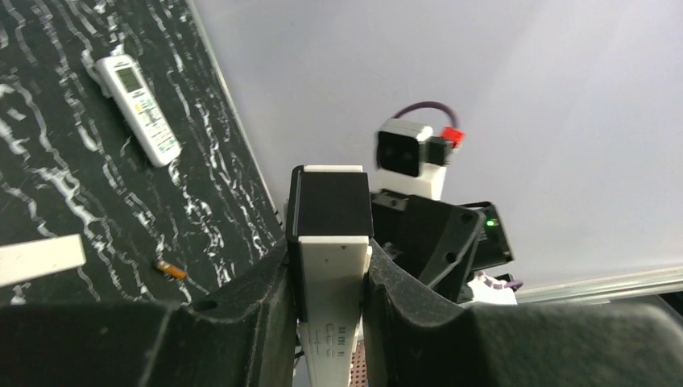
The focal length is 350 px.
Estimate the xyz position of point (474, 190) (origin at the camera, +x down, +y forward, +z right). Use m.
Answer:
(-0.014, 0.760, 0.305)

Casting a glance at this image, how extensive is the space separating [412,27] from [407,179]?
0.460 meters

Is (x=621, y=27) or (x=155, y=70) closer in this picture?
(x=155, y=70)

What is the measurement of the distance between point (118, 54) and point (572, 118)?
768mm

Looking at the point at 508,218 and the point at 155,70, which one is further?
the point at 508,218

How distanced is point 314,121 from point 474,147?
1.111 feet

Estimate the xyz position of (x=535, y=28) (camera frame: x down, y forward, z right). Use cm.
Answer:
(-30.0, 61.5, 35.7)

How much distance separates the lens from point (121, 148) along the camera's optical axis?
1.290 feet

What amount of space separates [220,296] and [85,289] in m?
0.316

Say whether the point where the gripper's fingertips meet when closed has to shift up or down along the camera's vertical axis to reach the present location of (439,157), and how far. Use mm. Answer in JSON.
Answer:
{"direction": "up", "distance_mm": 50}

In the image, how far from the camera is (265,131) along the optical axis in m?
0.761

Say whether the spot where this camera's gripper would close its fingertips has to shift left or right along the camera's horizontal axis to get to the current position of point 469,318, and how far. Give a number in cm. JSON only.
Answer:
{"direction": "right", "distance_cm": 1.6}

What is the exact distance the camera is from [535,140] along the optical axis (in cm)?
69.8

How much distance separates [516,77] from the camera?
653 millimetres

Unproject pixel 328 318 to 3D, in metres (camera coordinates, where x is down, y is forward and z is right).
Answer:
(0.042, 0.120, -0.002)

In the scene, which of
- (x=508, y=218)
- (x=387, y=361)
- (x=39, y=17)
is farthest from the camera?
(x=508, y=218)

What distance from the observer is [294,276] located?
4.14 inches

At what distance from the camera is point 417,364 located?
54 mm

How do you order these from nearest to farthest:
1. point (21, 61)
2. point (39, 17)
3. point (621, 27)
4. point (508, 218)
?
point (21, 61), point (39, 17), point (621, 27), point (508, 218)

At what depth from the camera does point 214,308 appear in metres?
0.072

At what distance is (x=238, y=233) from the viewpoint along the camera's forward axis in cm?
59.9

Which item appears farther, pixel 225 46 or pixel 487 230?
pixel 225 46

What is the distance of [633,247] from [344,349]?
3.017ft

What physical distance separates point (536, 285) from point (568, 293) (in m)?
0.071

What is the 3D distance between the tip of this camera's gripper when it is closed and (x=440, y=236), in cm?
12.6

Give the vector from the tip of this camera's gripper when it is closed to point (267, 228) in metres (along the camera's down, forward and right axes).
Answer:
(0.047, 0.565, -0.136)

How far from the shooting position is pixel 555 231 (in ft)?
2.555
